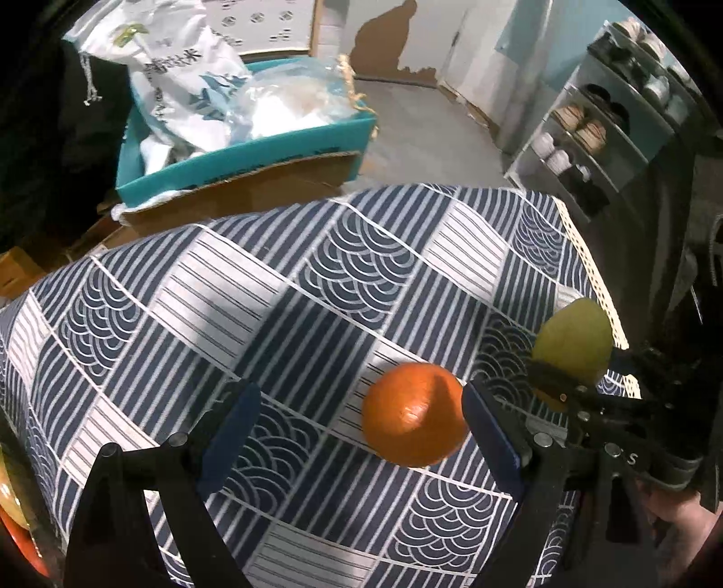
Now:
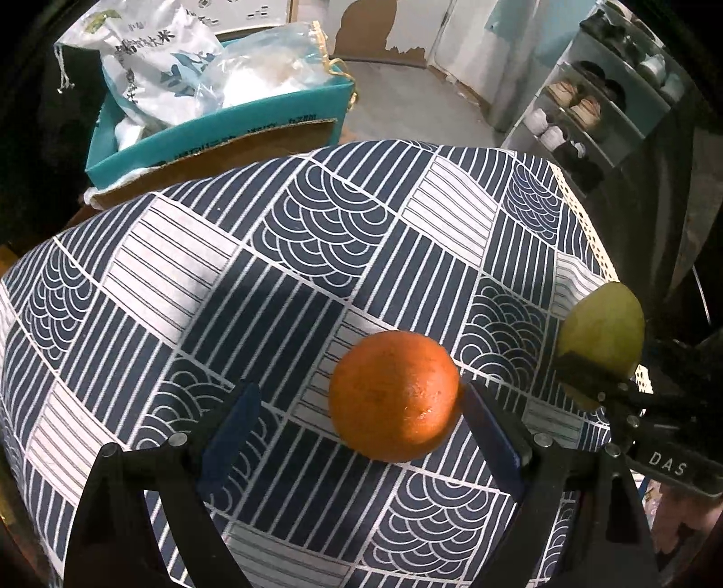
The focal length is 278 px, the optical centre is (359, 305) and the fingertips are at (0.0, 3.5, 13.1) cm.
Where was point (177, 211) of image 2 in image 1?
[226, 247]
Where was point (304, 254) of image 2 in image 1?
[343, 292]
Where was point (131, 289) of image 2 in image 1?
[181, 315]
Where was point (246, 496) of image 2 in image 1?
[289, 499]
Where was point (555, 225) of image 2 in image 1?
[557, 261]
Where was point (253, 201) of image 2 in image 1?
[298, 242]
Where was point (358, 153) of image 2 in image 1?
[388, 199]
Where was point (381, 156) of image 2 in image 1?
[407, 201]
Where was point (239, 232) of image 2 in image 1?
[285, 270]
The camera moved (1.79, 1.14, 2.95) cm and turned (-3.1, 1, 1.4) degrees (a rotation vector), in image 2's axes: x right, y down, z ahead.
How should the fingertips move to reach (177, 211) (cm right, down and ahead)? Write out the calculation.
Same point in image 1: (226, 247)
Lens distortion: too large to triangulate
Depth ≈ 13.8 cm
Right of the camera ≈ -11.3 cm
Down from the camera ≈ -5.8 cm
Offset = (right, down, depth) − fingertips = (-11.3, -5.8, 13.8) − (0.0, 3.5, 13.1) = (-11.3, -9.3, 0.7) cm
Would closing now pinch that exact spot? no
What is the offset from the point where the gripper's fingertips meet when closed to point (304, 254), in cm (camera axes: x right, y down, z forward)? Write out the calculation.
Same point in image 1: (343, 292)
Lens distortion: small
Without the rotation = (343, 292) rotated by (3.1, -1, -1.4) degrees = (338, 277)
Shift in x = 338 − 304 = 34 px
Pixels from centre = 338 − 359 = -21 px
Depth = (focal length × move right − pixels from centre × move ahead) / shift = (278 × 1.79 − (-21) × 2.95) / 34 = (497.62 − (-61.95)) / 34 = 559.57 / 34 = 16.5 cm
Right of the camera = (x − centre x) × depth / focal length = (304 − 359) × 16.5 / 278 = -3.3 cm
Down from the camera = (y − centre y) × depth / focal length = (254 − 305) × 16.5 / 278 = -3.0 cm
Offset = (right, down, depth) − fingertips = (-3.3, -3.0, 16.5) − (0.0, 3.5, 13.1) = (-3.3, -6.5, 3.4) cm
Would closing now pinch that exact spot? no
